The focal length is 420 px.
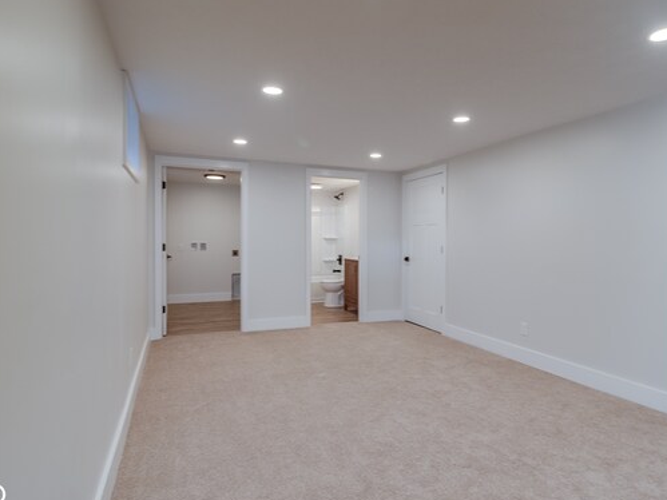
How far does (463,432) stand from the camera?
8.76ft

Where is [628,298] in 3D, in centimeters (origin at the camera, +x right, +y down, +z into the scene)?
(234, 39, 315)

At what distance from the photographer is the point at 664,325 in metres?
2.91

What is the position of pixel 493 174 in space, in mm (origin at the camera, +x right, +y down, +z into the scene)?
(1822, -856, 4599)

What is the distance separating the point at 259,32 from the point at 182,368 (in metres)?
3.16

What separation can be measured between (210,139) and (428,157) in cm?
265

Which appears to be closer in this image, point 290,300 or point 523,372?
point 523,372

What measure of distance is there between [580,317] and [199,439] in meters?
3.20

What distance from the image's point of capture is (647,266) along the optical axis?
302cm

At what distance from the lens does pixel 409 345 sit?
4.91 metres

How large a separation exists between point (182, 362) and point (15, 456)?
3.47m

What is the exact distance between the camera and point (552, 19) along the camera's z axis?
197 centimetres

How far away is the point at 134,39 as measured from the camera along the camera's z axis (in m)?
2.36

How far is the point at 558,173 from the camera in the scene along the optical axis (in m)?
3.78

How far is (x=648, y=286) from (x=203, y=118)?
3.92 meters

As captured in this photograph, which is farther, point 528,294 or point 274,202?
point 274,202

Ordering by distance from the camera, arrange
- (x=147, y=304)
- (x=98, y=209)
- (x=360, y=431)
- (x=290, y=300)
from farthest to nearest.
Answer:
(x=290, y=300) > (x=147, y=304) > (x=360, y=431) > (x=98, y=209)

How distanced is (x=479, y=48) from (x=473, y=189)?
9.10 ft

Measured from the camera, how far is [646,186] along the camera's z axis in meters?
3.03

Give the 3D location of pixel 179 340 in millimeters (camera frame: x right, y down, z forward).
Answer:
(-1887, 1114, 5283)

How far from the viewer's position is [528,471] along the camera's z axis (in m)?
2.20

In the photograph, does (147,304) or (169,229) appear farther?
(169,229)

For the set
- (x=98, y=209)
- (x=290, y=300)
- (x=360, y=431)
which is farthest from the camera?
(x=290, y=300)
